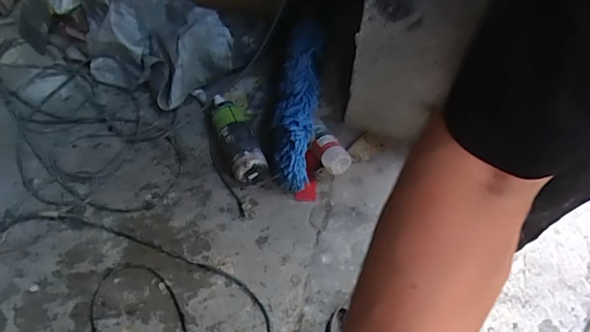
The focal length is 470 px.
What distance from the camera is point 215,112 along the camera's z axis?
1.149m

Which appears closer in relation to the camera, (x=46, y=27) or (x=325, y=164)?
(x=325, y=164)

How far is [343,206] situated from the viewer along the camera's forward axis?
1094 mm

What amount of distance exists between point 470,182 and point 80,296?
906mm

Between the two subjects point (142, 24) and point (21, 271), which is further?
point (142, 24)

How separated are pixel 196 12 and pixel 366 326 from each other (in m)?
1.128

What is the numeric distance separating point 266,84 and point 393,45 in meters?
0.443

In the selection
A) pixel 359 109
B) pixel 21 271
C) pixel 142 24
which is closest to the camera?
pixel 21 271

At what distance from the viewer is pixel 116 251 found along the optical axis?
1.016m

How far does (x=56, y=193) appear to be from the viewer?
1.076 m

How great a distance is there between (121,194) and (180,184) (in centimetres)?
13.5

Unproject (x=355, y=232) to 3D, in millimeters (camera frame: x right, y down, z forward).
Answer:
(137, 150, 1057)

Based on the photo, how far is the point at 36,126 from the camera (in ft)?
3.858

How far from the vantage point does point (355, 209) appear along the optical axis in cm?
109.4

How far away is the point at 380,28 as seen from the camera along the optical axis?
3.106ft

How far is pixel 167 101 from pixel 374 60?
54.0 cm

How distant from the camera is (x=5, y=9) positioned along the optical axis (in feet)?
4.386

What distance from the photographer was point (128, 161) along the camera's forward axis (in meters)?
1.129

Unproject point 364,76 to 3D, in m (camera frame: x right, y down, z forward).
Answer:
(0.157, -0.202, 1.061)

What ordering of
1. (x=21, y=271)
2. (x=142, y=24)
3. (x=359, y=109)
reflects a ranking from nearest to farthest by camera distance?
1. (x=21, y=271)
2. (x=359, y=109)
3. (x=142, y=24)

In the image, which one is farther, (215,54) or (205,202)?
(215,54)

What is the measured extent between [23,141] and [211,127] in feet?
1.526

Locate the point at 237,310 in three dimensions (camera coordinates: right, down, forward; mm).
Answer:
(-118, 293, 952)
